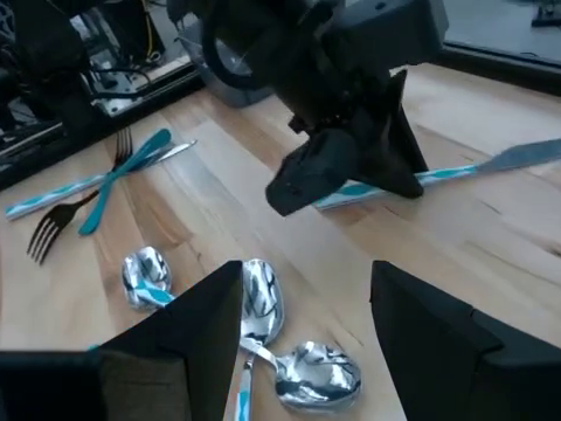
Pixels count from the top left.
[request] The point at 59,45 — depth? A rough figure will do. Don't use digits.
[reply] Forty-three centimetres
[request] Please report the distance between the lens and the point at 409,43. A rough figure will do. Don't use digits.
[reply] Twenty-one centimetres
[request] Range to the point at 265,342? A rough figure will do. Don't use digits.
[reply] Twenty-two centimetres
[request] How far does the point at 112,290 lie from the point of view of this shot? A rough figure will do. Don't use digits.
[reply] Thirty centimetres
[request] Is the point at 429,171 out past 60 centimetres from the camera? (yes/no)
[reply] No
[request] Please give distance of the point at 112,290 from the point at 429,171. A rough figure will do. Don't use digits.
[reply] Twenty-seven centimetres
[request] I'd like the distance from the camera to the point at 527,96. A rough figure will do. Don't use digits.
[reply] Thirty-three centimetres
